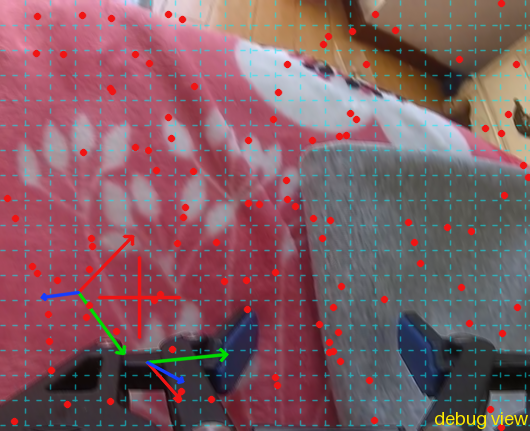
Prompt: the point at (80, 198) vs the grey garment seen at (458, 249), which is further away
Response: the grey garment seen at (458, 249)

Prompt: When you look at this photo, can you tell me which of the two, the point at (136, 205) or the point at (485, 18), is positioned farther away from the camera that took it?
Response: the point at (485, 18)

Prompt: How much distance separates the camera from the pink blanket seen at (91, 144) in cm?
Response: approximately 16.2 centimeters

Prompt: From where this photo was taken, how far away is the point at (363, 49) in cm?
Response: approximately 118.9 centimeters

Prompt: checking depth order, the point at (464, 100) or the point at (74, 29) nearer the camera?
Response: the point at (74, 29)

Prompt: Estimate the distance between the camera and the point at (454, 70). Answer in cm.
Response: approximately 127.1 centimeters

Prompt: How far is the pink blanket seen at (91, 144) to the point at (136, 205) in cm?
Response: approximately 3.6 centimeters

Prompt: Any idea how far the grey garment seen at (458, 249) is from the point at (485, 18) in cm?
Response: approximately 123.3 centimeters

